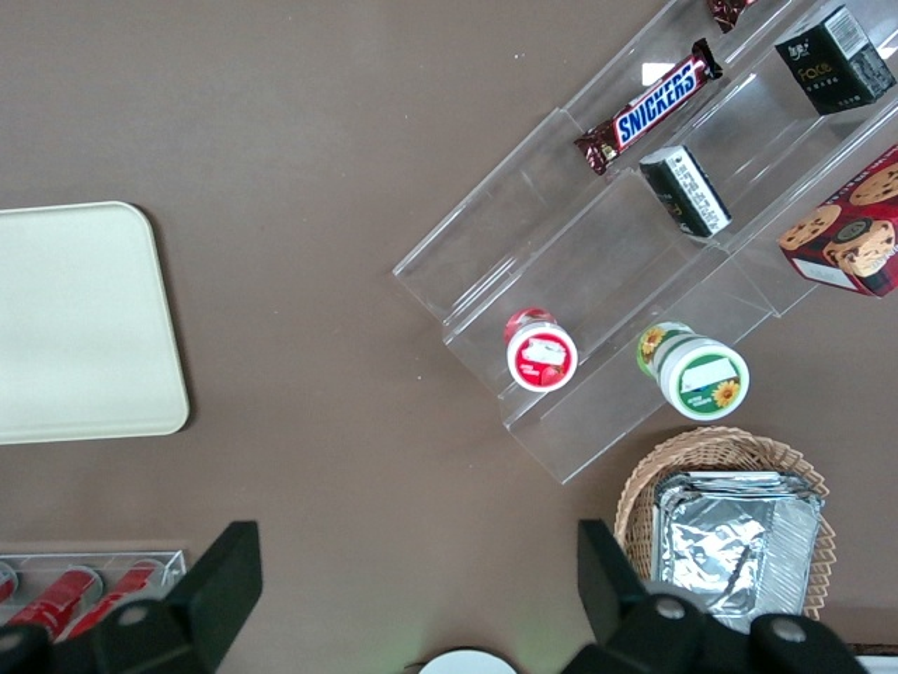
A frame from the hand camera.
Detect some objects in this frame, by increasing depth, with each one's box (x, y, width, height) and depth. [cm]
- white and green jar: [637, 322, 112, 99]; 35.5 cm
- white round object: [507, 322, 71, 71]; 38.6 cm
- black box: [640, 146, 91, 91]; 41.7 cm
- chocolate bar: [575, 39, 148, 137]; 48.7 cm
- clear plastic bin: [394, 0, 504, 482]; 56.5 cm
- wicker basket: [615, 427, 220, 192]; 60.7 cm

